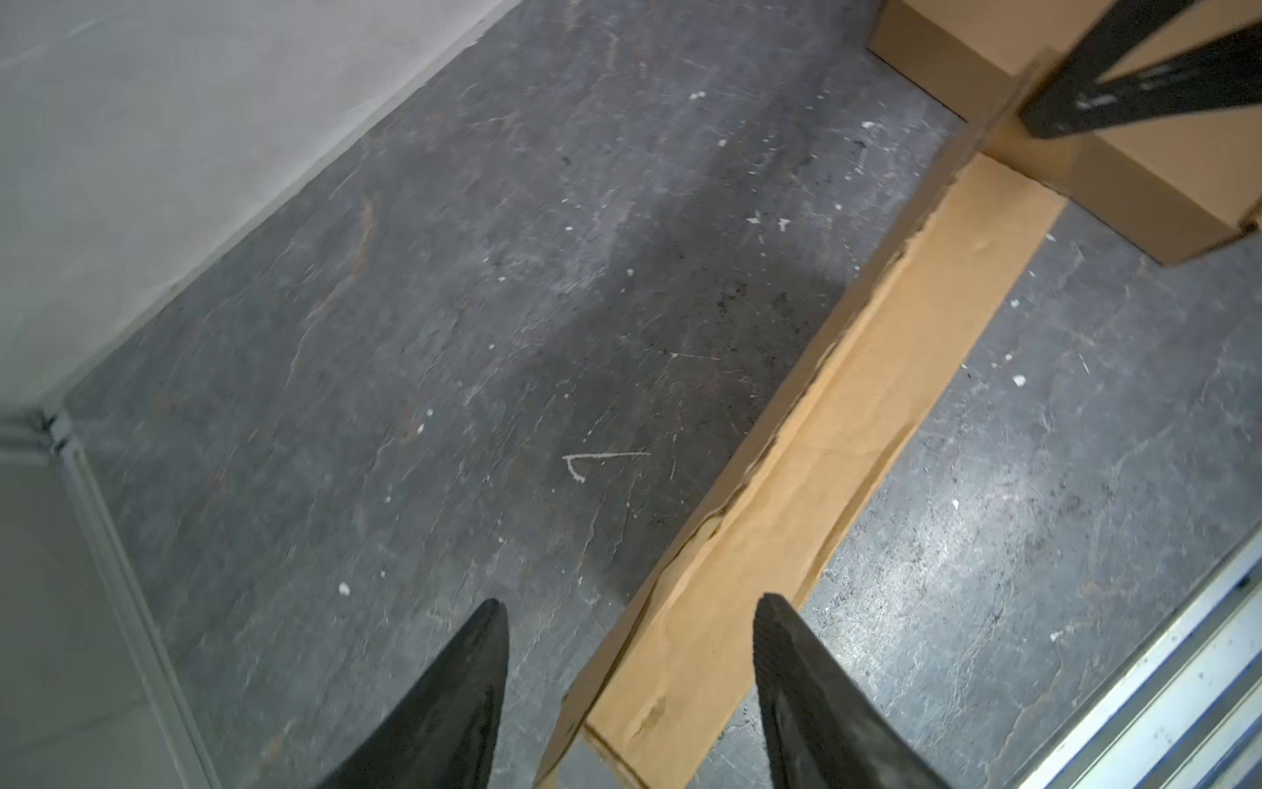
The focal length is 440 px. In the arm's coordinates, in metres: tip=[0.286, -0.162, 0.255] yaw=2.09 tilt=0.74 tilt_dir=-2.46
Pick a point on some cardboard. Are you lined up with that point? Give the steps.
Cardboard: at (663, 683)
Where the gripper would land, going straight down: (653, 572)
Offset right in the picture ≈ 0.002 m
Offset up in the picture ≈ -0.037 m
Picture right, in the arm's axes = (cos(yaw), sin(yaw)) = (cos(2.09), sin(2.09)) = (-0.496, 0.868)
Picture up, in the arm's axes = (-sin(yaw), cos(yaw)) = (-0.868, -0.496)
Move = offset right × picture right + offset up × picture up = 0.002 × (-0.496, 0.868) + (-0.037) × (-0.868, -0.496) = (0.031, 0.020) m
Target = tip + move = (0.286, -0.162) + (0.031, 0.020) = (0.317, -0.142) m
Length of the move = √(0.031² + 0.020²) = 0.037 m
Lined up (within 0.02 m)? 0.037 ≥ 0.02, so no
